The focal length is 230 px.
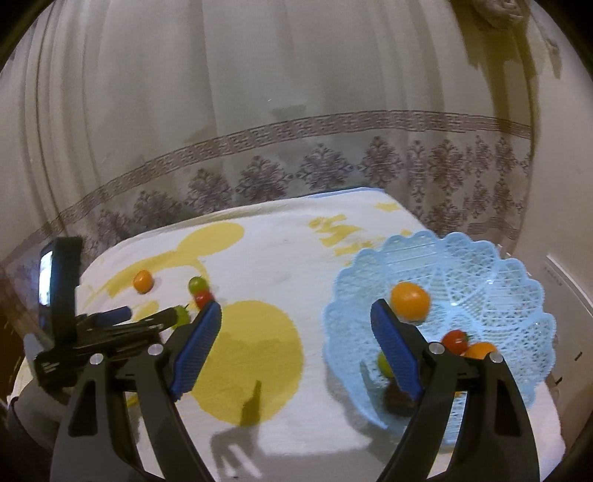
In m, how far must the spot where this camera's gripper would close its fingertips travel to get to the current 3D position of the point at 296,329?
0.112

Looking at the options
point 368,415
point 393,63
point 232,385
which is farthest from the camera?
point 393,63

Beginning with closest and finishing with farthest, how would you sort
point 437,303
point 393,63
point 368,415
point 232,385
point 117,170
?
point 368,415 → point 232,385 → point 437,303 → point 393,63 → point 117,170

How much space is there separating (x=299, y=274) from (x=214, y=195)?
398mm

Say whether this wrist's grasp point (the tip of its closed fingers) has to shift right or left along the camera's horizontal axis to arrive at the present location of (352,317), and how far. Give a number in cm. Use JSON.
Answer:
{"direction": "right", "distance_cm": 5.0}

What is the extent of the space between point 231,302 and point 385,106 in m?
0.556

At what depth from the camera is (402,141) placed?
47.5 cm

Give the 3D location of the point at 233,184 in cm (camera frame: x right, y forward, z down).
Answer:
(-15.6, 56.1, -14.9)

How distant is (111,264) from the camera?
0.420 metres

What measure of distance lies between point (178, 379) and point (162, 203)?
0.607 m

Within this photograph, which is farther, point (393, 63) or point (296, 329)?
point (393, 63)

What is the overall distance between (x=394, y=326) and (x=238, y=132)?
20.76 inches

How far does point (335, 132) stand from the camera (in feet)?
1.646

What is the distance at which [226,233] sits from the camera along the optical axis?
1.488 ft

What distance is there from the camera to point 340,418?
13.6 cm

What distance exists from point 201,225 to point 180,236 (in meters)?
0.061

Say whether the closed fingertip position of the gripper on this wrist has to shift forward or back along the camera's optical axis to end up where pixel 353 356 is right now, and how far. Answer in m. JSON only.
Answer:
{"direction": "forward", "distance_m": 0.028}

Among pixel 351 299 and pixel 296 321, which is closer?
pixel 351 299

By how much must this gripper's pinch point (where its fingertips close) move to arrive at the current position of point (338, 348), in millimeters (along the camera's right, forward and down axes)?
(31, 21, 40)

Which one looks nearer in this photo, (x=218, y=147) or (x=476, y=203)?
(x=218, y=147)

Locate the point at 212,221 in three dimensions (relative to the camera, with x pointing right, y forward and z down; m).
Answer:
(-0.194, 0.519, -0.051)

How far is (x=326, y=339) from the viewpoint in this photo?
14.7 centimetres

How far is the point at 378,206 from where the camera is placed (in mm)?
409

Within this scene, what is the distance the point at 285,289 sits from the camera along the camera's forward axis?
0.931 feet

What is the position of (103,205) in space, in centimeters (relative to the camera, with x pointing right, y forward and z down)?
(-59.9, 52.0, -11.6)

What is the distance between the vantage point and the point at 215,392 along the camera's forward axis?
0.176 metres

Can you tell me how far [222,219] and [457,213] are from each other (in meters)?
0.616
